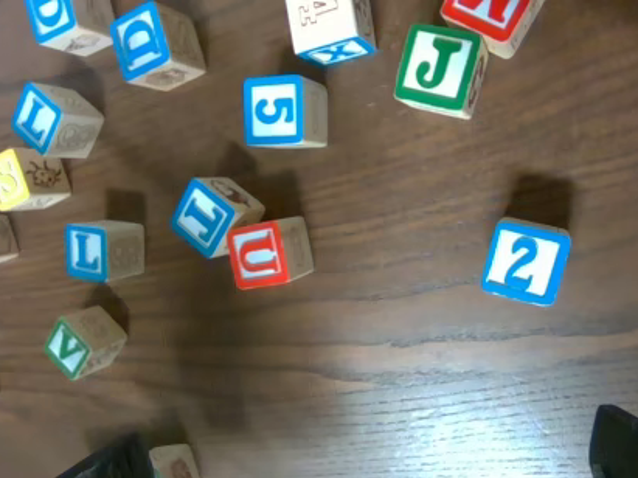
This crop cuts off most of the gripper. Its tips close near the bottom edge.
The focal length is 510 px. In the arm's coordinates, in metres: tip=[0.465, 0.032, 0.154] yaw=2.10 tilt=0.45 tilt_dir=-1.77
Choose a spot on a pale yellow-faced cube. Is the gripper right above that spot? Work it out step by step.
Pale yellow-faced cube: pixel (25, 176)
Spot straight below the gripper: (466, 306)
Error right in the image ≈ -0.249 m
Error up in the image ≈ 0.065 m
Image right, in the arm's axes = (cos(yaw), sin(yaw)) = (cos(2.10), sin(2.10)) = (-0.505, 0.863)
Image up, in the arm's axes = (-sin(yaw), cos(yaw)) = (-0.863, -0.505)
Move = error right · image right + error up · image up = -0.249 · (-0.505, 0.863) + 0.065 · (-0.863, -0.505) = (0.070, -0.248) m
Goal = tip + move = (0.465, 0.032) + (0.070, -0.248) = (0.535, -0.216) m
Length of the move = √(0.070² + (-0.248)²) = 0.258 m
Lined up (within 0.02 m)? 0.258 ≥ 0.02, so no
